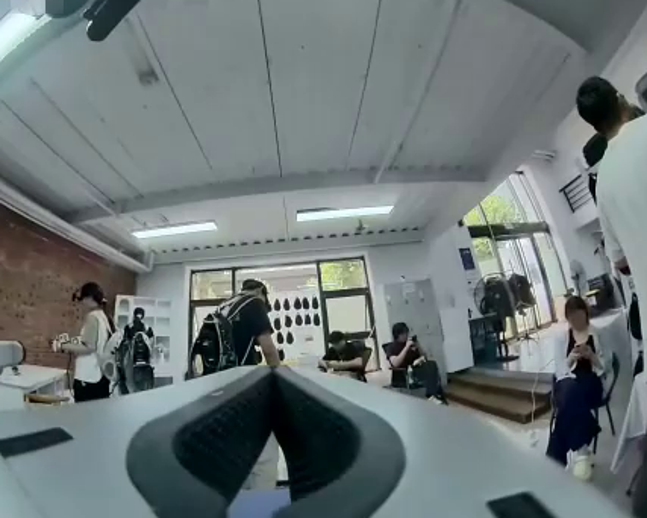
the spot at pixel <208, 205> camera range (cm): 258
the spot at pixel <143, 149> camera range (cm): 173
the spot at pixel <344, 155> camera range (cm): 249
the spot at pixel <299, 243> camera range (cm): 462
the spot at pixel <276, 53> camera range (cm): 128
